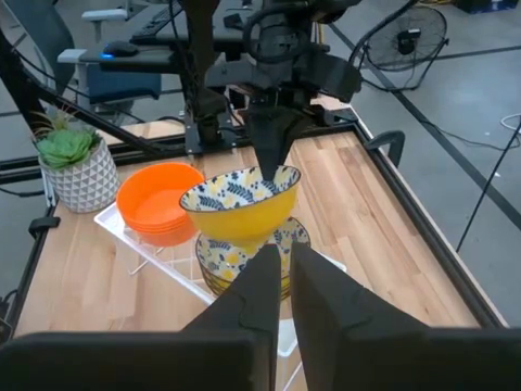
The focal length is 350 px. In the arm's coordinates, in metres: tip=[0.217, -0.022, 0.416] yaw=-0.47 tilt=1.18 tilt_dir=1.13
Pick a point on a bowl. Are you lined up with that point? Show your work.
Bowl: at (237, 190)
Spot straight below the gripper: below the image
Offset right in the image ≈ -0.039 m
Offset up in the image ≈ 0.231 m
Image right, in the arm's axes = (cos(yaw), sin(yaw)) = (cos(-0.47), sin(-0.47)) = (0.892, -0.453)
Image up, in the arm's axes = (-sin(yaw), cos(yaw)) = (0.453, 0.892)
Move = offset right × image right + offset up × image up = -0.039 × (0.892, -0.453) + 0.231 × (0.453, 0.892) = (0.070, 0.224) m
Target = tip + move = (0.217, -0.022) + (0.070, 0.224) = (0.287, 0.202) m
Distance to move = √(0.070² + 0.224²) = 0.235 m
Lined up (within 0.02 m)? 0.235 ≥ 0.02, so no
